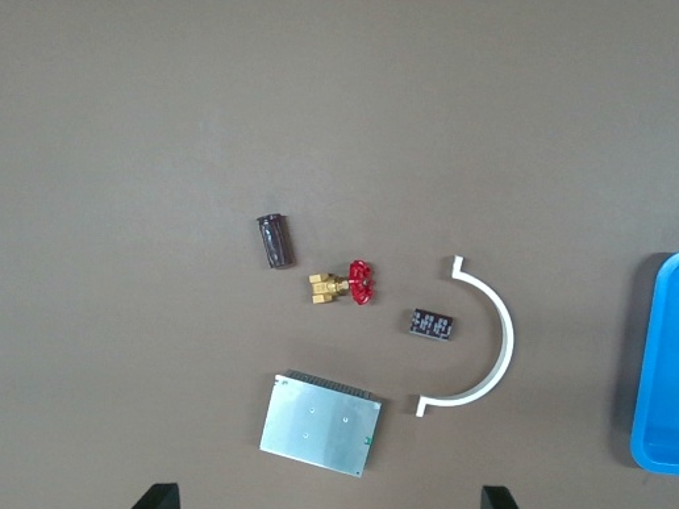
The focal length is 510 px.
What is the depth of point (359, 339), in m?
0.633
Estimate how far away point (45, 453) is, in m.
0.686
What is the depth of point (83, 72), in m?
0.612
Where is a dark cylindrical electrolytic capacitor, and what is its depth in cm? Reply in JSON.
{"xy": [271, 224], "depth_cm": 59.6}
